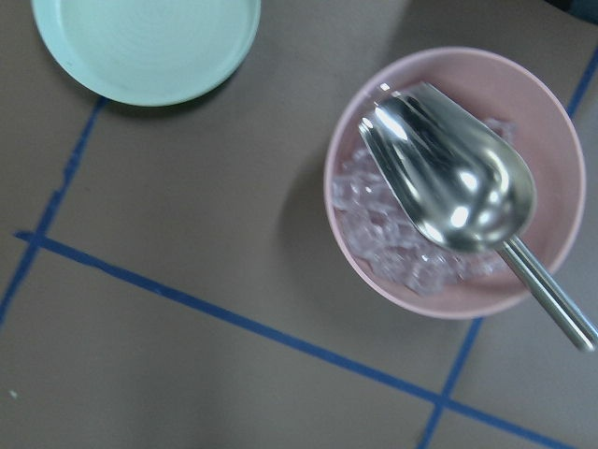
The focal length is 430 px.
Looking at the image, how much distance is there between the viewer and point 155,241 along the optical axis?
38.2 cm

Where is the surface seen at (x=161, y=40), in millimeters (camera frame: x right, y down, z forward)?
(-121, -159, 377)

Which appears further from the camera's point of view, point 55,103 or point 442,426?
point 442,426

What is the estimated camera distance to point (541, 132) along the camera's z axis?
35.1 cm

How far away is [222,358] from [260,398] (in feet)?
0.167

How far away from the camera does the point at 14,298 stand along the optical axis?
368mm

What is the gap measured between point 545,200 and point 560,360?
18.1 cm

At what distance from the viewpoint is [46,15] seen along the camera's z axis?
0.359 meters

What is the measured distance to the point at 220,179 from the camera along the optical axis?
0.388 m

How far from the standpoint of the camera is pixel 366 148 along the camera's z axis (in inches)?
13.87

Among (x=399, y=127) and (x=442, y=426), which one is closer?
(x=399, y=127)

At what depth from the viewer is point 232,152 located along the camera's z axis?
38.9 cm

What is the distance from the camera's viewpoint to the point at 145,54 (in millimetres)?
376

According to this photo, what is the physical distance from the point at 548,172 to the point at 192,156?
0.302 metres

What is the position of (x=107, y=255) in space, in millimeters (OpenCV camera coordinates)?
(-168, 29, 377)

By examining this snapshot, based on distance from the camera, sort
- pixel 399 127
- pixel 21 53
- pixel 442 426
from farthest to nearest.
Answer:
pixel 442 426, pixel 21 53, pixel 399 127

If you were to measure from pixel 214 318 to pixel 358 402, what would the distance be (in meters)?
0.156

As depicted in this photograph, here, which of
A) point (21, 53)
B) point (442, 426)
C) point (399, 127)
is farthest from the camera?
point (442, 426)

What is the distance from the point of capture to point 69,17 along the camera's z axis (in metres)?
0.367

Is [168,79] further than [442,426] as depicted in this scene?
No

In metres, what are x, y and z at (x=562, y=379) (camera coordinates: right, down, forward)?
(0.261, 0.156, 0.429)

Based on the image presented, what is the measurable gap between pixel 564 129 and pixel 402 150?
0.132 m

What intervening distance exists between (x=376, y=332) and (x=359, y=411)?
7.5cm
